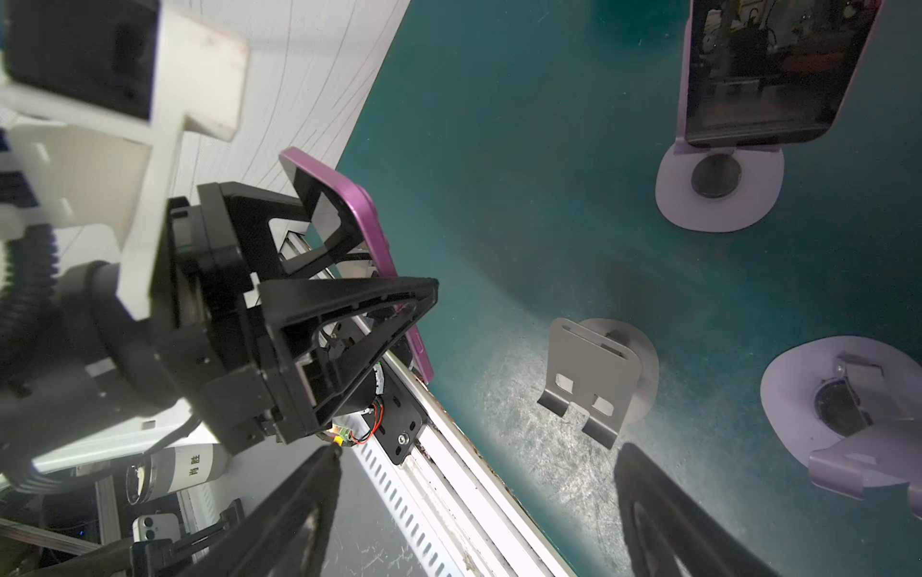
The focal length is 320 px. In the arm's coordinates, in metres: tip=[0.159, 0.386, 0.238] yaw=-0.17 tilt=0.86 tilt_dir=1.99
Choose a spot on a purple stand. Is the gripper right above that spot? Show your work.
Purple stand: at (731, 213)
Going straight down, the gripper lands at: (596, 399)
Offset right in the image ≈ 0.096 m
Offset up in the image ≈ 0.128 m
Image right, in the arm's axes = (cos(yaw), sin(yaw)) = (cos(-0.17), sin(-0.17)) = (0.986, -0.169)
Image up, in the arm's axes = (-sin(yaw), cos(yaw)) = (0.169, 0.986)
Move = offset right * image right + offset up * image up = 0.096 * (0.986, -0.169) + 0.128 * (0.169, 0.986) = (0.116, 0.110) m
Goal = tip + move = (0.159, 0.386) + (0.116, 0.110) = (0.275, 0.496) m
Distance to move = sqrt(0.116^2 + 0.110^2) = 0.160 m
Lined up (within 0.02 m)? 0.160 >= 0.02, so no
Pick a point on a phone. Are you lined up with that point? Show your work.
Phone: at (776, 53)
Going straight down, the gripper lands at: (596, 399)
Offset right in the image ≈ 0.110 m
Offset up in the image ≈ 0.168 m
Image right, in the arm's axes = (cos(yaw), sin(yaw)) = (cos(-0.17), sin(-0.17)) = (0.986, -0.169)
Image up, in the arm's axes = (-sin(yaw), cos(yaw)) = (0.169, 0.986)
Move = offset right * image right + offset up * image up = 0.110 * (0.986, -0.169) + 0.168 * (0.169, 0.986) = (0.137, 0.147) m
Goal = tip + move = (0.159, 0.386) + (0.137, 0.147) = (0.296, 0.533) m
Distance to move = sqrt(0.137^2 + 0.147^2) = 0.201 m
Lined up (within 0.02 m)? 0.201 >= 0.02, so no
